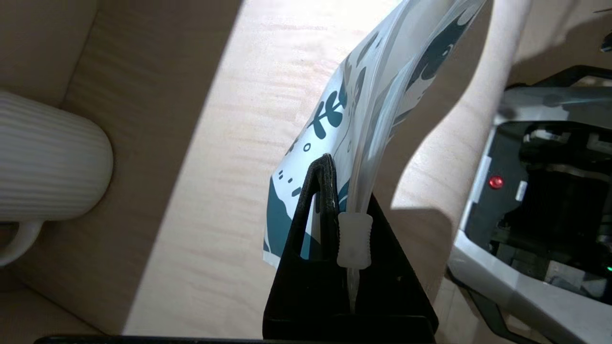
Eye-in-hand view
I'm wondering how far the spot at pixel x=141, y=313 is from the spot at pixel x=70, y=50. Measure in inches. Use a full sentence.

The real-world distance between the spot at pixel x=70, y=50 and the spot at pixel x=141, y=313 is approximately 9.5 inches.

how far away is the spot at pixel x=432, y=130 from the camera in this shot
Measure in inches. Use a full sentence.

The spot at pixel x=432, y=130 appears at a camera distance of 8.0 inches.

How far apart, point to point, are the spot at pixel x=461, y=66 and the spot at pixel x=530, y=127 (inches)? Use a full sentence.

The actual distance between the spot at pixel x=461, y=66 and the spot at pixel x=530, y=127 is close to 23.3 inches.

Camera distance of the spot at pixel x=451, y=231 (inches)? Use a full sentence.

In this image, the depth of the spot at pixel x=451, y=231 is roughly 8.0 inches.

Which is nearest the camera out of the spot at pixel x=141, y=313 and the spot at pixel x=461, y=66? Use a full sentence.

In this photo, of the spot at pixel x=141, y=313 and the spot at pixel x=461, y=66, the one closer to the camera is the spot at pixel x=461, y=66.

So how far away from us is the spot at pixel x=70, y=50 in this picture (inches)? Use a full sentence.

The spot at pixel x=70, y=50 appears at a camera distance of 11.0 inches.

